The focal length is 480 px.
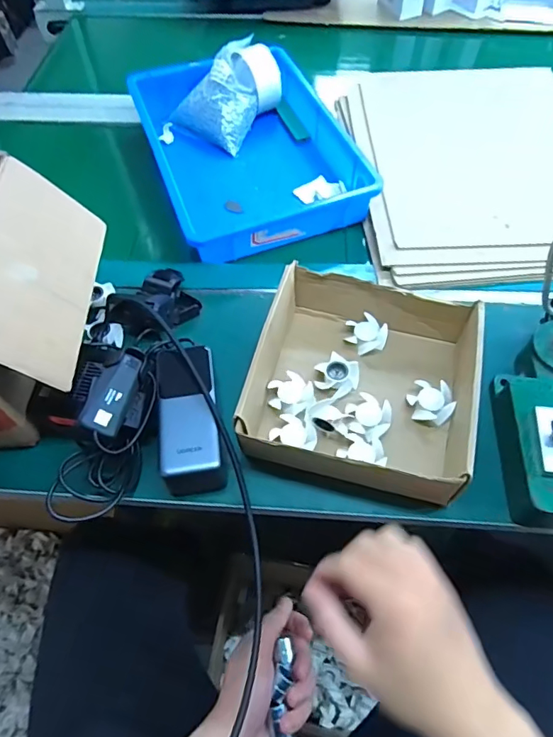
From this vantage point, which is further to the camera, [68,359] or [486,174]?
[486,174]

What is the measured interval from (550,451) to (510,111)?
0.60 m

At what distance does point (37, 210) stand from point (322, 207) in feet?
1.03

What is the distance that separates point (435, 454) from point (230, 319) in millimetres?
264

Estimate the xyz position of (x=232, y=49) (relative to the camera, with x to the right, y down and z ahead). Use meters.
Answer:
(-0.063, -0.457, 0.693)

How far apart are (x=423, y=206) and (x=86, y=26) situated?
32.93 inches

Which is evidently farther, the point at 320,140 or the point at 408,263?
the point at 320,140

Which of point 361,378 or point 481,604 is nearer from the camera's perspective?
point 361,378

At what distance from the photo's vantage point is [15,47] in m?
2.26

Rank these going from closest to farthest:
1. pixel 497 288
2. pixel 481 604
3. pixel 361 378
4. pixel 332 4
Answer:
1. pixel 361 378
2. pixel 497 288
3. pixel 481 604
4. pixel 332 4

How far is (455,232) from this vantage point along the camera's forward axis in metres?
0.59

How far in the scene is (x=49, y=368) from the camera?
39.6 centimetres

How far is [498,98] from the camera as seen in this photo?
775mm

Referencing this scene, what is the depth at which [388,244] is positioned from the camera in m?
0.58

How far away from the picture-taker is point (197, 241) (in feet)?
1.76

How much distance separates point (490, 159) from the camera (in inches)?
28.51

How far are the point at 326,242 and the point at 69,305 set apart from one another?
0.33m

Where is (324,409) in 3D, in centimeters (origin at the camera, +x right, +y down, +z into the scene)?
(4.4, 3.7, 44.6)

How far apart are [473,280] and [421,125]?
32.9 centimetres

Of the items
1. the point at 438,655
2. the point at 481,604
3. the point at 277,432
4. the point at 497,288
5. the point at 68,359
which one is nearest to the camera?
the point at 438,655

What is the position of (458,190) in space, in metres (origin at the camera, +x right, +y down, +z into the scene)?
(0.249, -0.244, 0.663)

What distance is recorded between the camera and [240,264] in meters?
0.60

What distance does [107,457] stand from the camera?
0.44 meters
